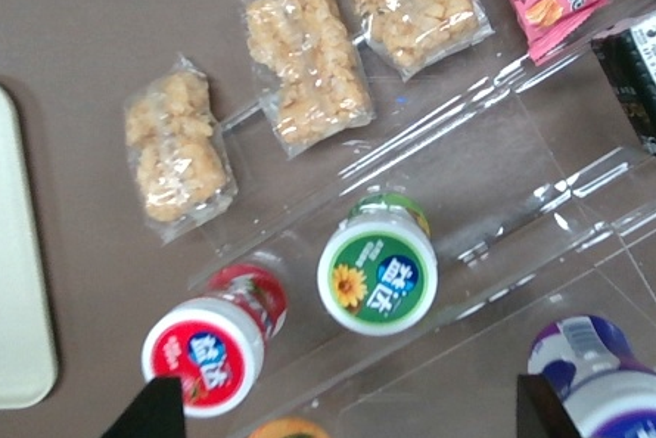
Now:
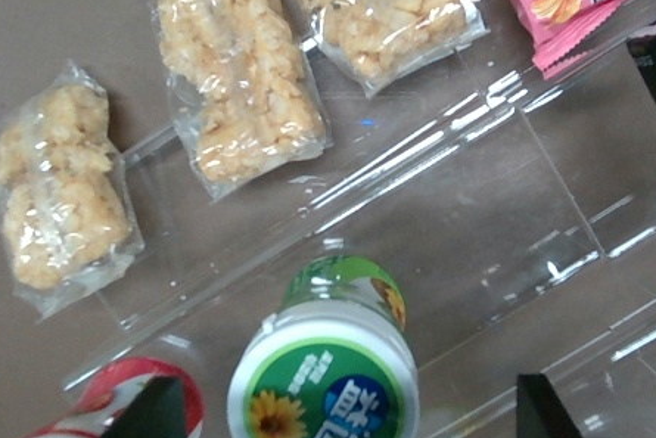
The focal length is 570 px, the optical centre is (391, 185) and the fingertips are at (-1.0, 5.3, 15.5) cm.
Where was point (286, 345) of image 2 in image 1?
[355, 236]
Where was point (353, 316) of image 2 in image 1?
[396, 221]
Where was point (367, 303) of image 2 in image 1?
[404, 215]
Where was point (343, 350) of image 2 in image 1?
[389, 239]
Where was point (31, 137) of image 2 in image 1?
[156, 111]
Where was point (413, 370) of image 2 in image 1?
[434, 257]
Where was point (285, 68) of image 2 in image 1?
[343, 59]
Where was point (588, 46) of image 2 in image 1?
[569, 42]
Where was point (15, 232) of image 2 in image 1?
[146, 179]
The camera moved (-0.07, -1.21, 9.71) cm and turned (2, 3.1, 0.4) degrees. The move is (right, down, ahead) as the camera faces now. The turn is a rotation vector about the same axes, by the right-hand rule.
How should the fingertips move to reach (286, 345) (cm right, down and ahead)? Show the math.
Match in image 1: (355, 236)
Lens distortion: small
With the camera's turn undone = (355, 236) rotated by (-2, -3.1, -0.4) degrees = (324, 257)
Parallax in y = 257 - 345 = -88 px
Pixels from centre = 257 - 185 = 72 px
Depth = (focal length × move down - pixels from centre × move ahead) / parallax = (570 × (-1.21) - 72 × 9.71) / (-88) = (-689.7 - 699.12) / (-88) = -1388.82 / (-88) = 15.8 cm
Right of the camera = (x - centre x) × depth / focal length = (286 - 391) × 15.8 / 570 = -2.9 cm
Down from the camera = (y - centre y) × depth / focal length = (345 - 185) × 15.8 / 570 = 4.4 cm
Offset = (right, down, depth) - fingertips = (-2.9, 4.4, 15.8) - (-1.0, 5.3, 15.5) = (-1.9, -0.9, 0.3) cm
Between the fingers? yes
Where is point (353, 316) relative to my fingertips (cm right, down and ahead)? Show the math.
Match in image 1: (396, 221)
Lens distortion: small
With the camera's turn undone = (396, 221) rotated by (-2, -3.1, -0.4) degrees = (365, 241)
Parallax in y = 241 - 316 = -75 px
Pixels from centre = 241 - 185 = 56 px
Depth = (focal length × move down - pixels from centre × move ahead) / parallax = (570 × (-1.21) - 56 × 9.71) / (-75) = (-689.7 - 543.76) / (-75) = -1233.46 / (-75) = 16.4 cm
Right of the camera = (x - centre x) × depth / focal length = (353 - 391) × 16.4 / 570 = -1.1 cm
Down from the camera = (y - centre y) × depth / focal length = (316 - 185) × 16.4 / 570 = 3.8 cm
Offset = (right, down, depth) - fingertips = (-1.1, 3.8, 16.4) - (-1.0, 5.3, 15.5) = (-0.1, -1.5, 0.9) cm
Between the fingers? maybe
